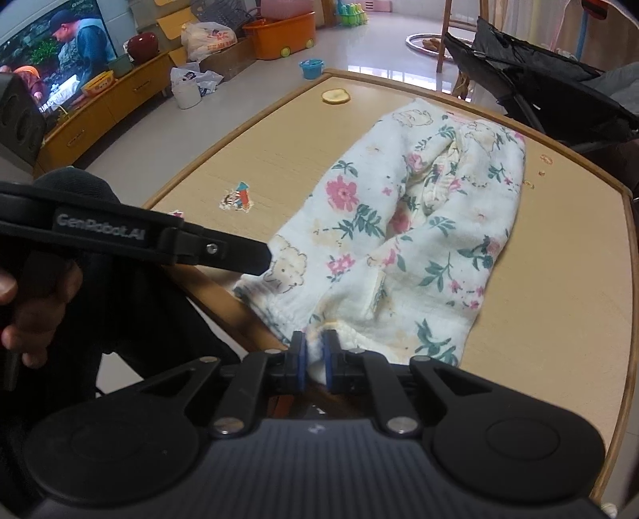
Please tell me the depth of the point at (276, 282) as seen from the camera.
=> 19.2 cm
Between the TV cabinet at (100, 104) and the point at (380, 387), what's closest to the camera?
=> the point at (380, 387)
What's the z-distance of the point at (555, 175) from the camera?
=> 24.4 cm
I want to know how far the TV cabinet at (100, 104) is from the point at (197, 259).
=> 175.9 cm
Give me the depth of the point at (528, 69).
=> 40.7 cm
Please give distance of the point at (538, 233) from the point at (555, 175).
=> 11.3 cm
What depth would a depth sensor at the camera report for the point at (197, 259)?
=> 12.2 cm
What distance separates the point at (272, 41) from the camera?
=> 158.5 cm
